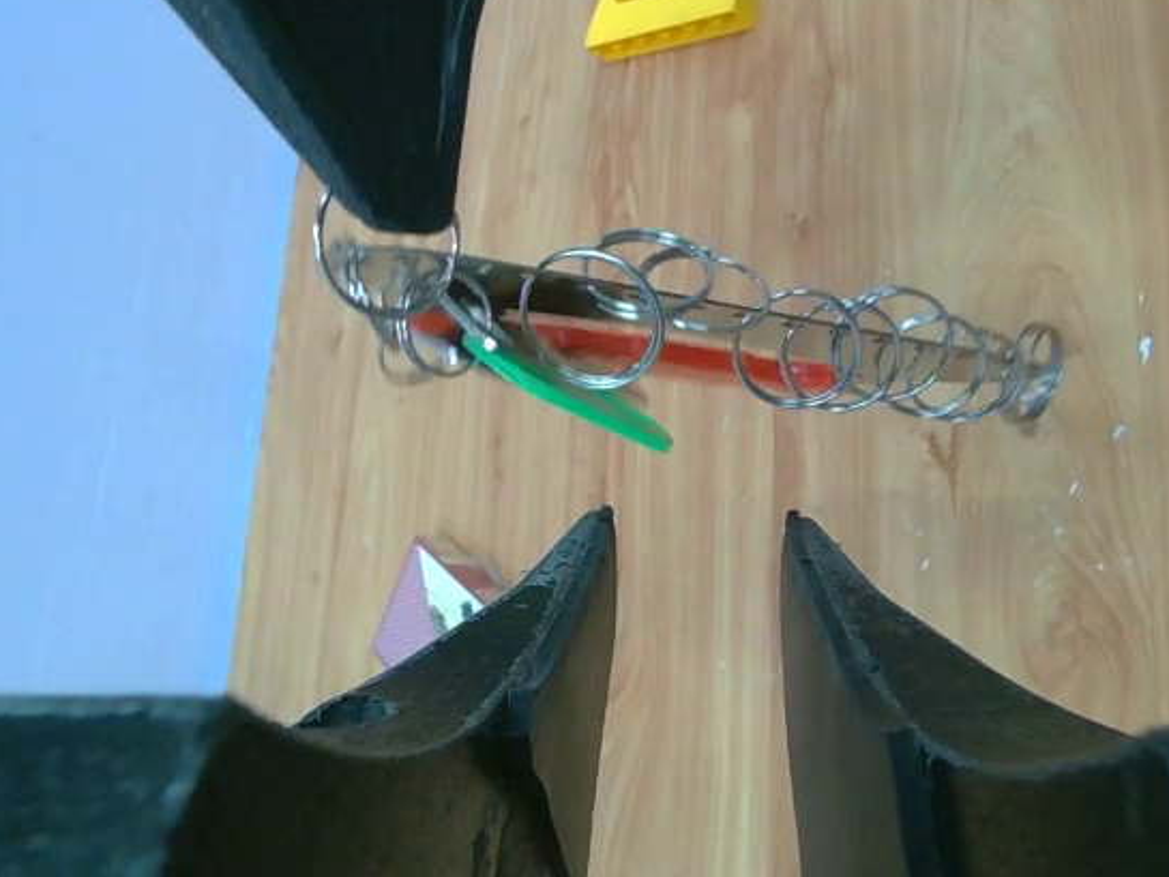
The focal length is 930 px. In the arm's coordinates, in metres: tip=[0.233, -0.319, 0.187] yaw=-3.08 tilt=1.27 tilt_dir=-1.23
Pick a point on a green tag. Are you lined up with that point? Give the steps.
Green tag: at (528, 372)
Where the gripper would land, going straight down: (1084, 603)
Error right in the image ≈ -0.017 m
Error up in the image ≈ 0.024 m
Image right, in the arm's axes = (cos(yaw), sin(yaw)) = (cos(-3.08), sin(-3.08)) = (-0.998, -0.062)
Image up, in the arm's axes = (-sin(yaw), cos(yaw)) = (0.062, -0.998)
Move = error right · image right + error up · image up = -0.017 · (-0.998, -0.062) + 0.024 · (0.062, -0.998) = (0.018, -0.023) m
Goal = tip + move = (0.233, -0.319) + (0.018, -0.023) = (0.251, -0.342) m
Distance to move = √(0.018² + (-0.023)²) = 0.029 m
Lined up (within 0.02 m)? 0.029 ≥ 0.02, so no
